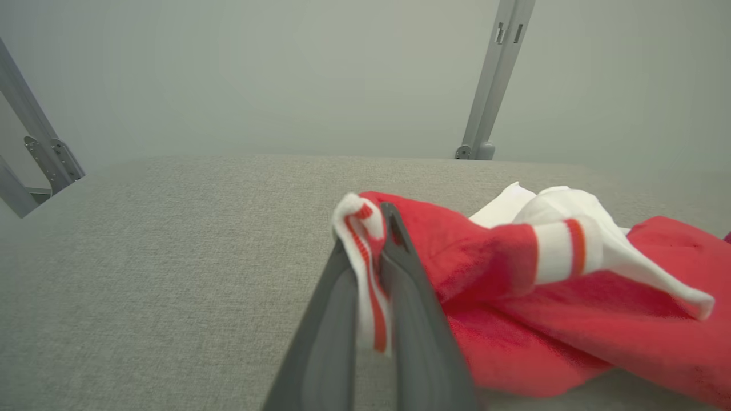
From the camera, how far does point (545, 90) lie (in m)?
0.619

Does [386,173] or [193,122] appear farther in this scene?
[193,122]

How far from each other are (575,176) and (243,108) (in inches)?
24.75

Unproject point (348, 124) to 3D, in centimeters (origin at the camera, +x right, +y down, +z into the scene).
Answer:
(-3.6, -16.8, 64.8)

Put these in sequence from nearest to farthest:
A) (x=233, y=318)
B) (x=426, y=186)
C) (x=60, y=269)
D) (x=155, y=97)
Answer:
(x=233, y=318) → (x=60, y=269) → (x=426, y=186) → (x=155, y=97)

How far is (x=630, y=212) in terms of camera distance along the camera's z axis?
290 millimetres

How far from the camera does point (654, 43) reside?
0.553 meters

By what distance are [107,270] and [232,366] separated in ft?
0.442

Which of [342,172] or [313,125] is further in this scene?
[313,125]

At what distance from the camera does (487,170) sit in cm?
35.1

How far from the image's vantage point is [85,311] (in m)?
0.178

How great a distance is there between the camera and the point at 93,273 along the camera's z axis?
202mm

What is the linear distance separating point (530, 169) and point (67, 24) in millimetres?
859

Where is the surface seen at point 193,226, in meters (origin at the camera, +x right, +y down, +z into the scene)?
(-0.150, 0.026, 0.243)

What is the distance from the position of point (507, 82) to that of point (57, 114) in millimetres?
1028

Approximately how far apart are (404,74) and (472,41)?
5.76 inches

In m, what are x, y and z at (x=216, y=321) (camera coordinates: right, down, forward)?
(-0.095, 0.081, 0.177)

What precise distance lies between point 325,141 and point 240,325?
543 mm

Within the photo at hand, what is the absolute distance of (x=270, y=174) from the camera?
319 millimetres

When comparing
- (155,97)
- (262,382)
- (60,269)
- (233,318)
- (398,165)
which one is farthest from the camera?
(155,97)

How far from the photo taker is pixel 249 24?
0.521 metres

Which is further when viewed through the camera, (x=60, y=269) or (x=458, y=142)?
(x=458, y=142)

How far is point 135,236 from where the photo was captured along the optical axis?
23.3cm
